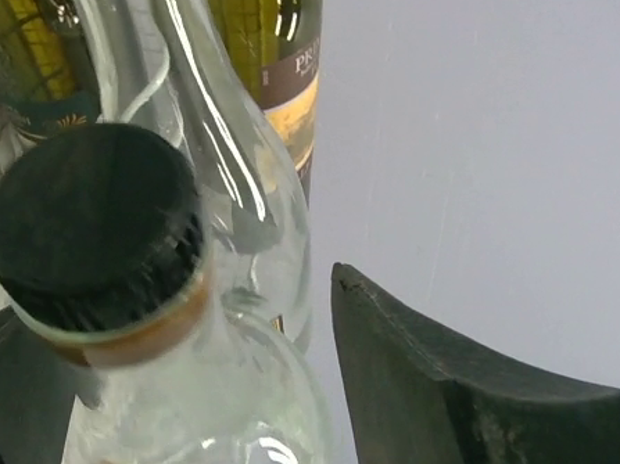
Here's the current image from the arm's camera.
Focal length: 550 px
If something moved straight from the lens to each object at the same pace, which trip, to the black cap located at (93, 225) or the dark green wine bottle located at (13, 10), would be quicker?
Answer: the black cap
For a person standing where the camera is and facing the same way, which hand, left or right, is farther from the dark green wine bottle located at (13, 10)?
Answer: right
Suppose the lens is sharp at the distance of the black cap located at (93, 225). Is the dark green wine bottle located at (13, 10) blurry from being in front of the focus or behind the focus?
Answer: behind the focus
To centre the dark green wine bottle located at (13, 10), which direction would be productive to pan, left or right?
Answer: left
